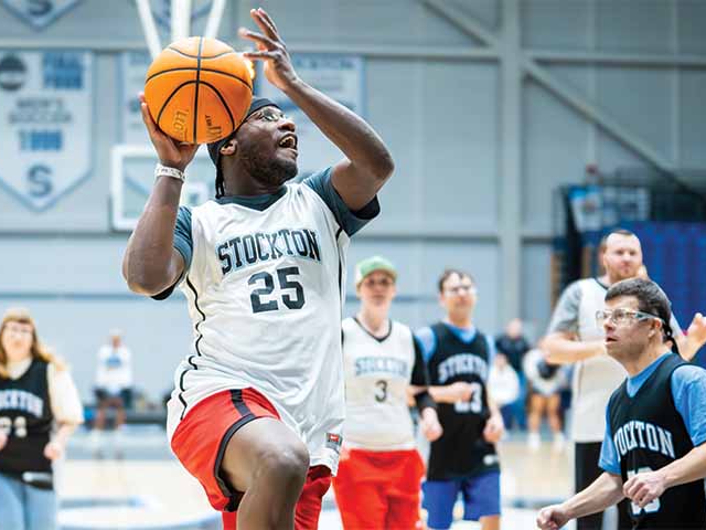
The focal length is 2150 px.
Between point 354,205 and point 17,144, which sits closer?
point 354,205

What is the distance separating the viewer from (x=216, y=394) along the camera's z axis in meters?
6.65

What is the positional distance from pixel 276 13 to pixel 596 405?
30434mm

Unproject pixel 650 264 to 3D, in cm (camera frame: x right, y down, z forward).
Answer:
(515, -1, 3736)

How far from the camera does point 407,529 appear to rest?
500 inches

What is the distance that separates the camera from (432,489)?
1392 cm

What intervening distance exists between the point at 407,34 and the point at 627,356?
34931mm

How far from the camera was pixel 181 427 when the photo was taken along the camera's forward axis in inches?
266

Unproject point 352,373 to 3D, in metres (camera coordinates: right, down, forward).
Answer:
(0.00, 0.67, 13.27)

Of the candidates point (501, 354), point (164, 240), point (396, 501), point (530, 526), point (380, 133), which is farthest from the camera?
point (380, 133)

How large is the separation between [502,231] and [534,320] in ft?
6.25

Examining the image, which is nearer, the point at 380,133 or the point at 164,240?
the point at 164,240

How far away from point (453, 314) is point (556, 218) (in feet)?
90.8

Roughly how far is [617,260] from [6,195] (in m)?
30.3

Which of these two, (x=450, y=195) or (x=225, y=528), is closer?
(x=225, y=528)

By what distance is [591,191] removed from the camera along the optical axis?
40.3 metres

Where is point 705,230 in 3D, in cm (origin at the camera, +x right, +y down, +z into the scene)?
(624, -62, 3814)

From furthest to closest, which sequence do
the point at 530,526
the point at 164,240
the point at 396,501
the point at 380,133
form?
the point at 380,133, the point at 530,526, the point at 396,501, the point at 164,240

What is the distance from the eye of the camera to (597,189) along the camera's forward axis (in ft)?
132

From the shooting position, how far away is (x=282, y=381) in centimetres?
678

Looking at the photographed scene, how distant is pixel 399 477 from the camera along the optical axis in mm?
12923

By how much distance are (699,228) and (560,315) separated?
26219 mm

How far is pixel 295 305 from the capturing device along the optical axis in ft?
22.6
